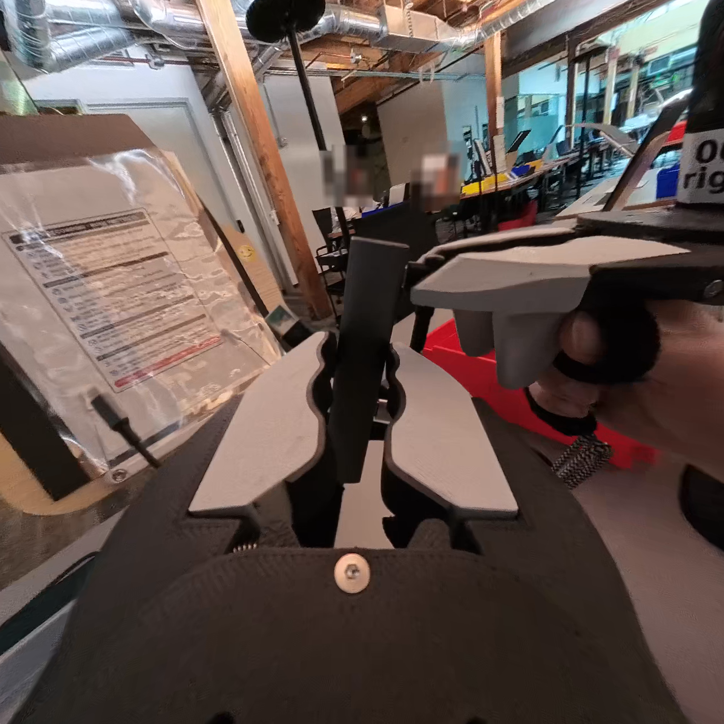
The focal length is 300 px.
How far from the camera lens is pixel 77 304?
31.5 centimetres

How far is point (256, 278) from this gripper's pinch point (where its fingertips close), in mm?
342

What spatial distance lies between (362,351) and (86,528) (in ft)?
6.771

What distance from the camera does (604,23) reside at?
4.434 m

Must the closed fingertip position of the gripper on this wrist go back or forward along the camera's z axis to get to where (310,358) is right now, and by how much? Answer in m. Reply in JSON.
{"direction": "back", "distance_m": 0.033}

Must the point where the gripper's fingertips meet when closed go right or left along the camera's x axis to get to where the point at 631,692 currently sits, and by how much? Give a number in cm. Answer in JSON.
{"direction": "right", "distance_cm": 3.7}

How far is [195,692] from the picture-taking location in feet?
0.127

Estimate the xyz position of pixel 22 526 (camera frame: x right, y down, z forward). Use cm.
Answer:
(-180.8, 87.7, 161.8)

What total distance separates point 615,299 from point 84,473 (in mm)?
431

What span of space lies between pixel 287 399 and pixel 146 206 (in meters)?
0.404

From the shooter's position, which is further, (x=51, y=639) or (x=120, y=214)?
(x=120, y=214)

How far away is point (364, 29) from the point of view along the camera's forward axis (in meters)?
3.515

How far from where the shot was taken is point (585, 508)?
30.4cm

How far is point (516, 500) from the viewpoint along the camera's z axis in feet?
0.212

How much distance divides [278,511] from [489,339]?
0.135 meters

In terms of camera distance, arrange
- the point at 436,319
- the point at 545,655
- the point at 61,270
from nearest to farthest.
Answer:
the point at 545,655 < the point at 61,270 < the point at 436,319

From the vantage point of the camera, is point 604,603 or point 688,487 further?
point 688,487

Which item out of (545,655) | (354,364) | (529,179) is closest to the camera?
(545,655)

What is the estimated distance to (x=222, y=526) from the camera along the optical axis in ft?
0.198

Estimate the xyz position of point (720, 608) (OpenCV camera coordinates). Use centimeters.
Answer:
(26.1, 18.0, 22.2)

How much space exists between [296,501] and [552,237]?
5.77 inches

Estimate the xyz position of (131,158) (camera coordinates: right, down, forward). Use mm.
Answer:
(-268, -237, 353)

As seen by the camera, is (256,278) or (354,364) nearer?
(354,364)

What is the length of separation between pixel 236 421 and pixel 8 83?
3.317m

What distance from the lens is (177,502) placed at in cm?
6.5

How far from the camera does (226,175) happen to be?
363.8 centimetres

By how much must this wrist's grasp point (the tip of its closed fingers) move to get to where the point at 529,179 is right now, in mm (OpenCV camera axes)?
(2139, -2312, 3724)
